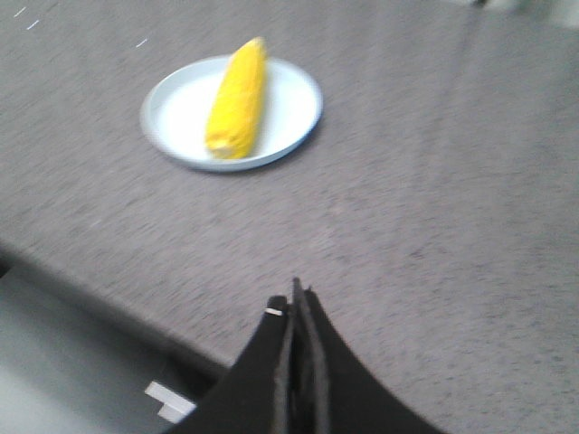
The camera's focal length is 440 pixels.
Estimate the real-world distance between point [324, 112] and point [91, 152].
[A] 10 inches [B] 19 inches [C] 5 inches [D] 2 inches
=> A
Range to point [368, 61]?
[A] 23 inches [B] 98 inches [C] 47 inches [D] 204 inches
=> A
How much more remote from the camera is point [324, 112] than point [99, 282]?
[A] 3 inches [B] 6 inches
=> B
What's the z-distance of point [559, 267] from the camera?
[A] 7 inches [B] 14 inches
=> B
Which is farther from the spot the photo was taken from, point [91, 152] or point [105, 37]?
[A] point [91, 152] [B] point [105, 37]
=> B
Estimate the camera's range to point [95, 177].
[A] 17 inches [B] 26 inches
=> A
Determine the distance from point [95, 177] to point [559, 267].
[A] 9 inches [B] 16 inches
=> B
